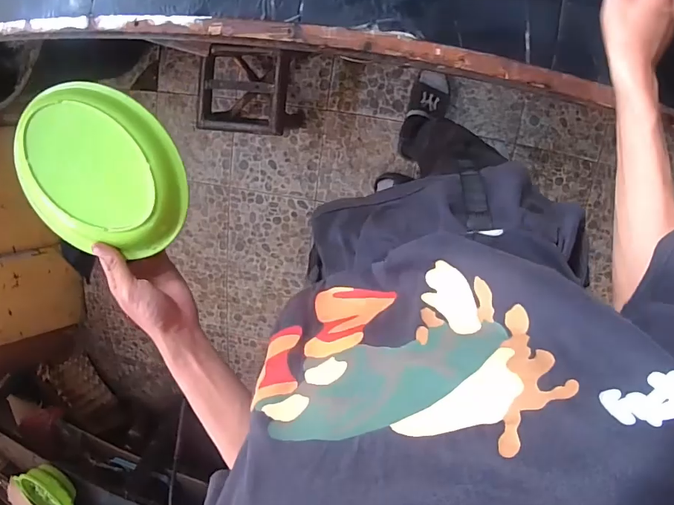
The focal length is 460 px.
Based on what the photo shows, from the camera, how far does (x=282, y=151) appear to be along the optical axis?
1362 millimetres

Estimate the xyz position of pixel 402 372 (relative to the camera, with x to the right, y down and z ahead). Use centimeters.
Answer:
(4.0, 7.4, 27.3)

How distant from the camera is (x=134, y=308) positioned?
417mm

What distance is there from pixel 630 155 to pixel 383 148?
1.017m

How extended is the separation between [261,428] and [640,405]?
0.239 meters

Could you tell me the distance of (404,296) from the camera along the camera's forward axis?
0.354 meters

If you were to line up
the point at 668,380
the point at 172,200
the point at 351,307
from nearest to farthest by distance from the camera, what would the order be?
the point at 668,380, the point at 351,307, the point at 172,200

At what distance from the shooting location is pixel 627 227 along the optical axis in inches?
13.77

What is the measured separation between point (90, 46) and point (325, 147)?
91.9cm

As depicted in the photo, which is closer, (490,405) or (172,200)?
(490,405)

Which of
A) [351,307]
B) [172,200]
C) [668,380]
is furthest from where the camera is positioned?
[172,200]

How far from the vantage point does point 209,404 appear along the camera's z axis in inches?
17.28

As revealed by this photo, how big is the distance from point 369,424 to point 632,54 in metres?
0.374

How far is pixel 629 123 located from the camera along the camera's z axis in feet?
1.106

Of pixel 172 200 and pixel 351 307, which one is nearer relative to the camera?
pixel 351 307

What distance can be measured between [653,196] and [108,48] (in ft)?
5.160

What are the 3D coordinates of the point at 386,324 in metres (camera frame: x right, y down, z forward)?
(0.036, 0.053, 0.327)

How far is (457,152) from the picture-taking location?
587mm

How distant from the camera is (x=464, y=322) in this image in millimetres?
301

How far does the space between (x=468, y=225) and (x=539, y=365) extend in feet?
0.674

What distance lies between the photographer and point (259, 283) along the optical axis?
1.562 metres

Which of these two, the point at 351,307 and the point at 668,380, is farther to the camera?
the point at 351,307

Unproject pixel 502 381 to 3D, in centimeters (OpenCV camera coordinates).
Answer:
(8.9, 7.2, 23.0)
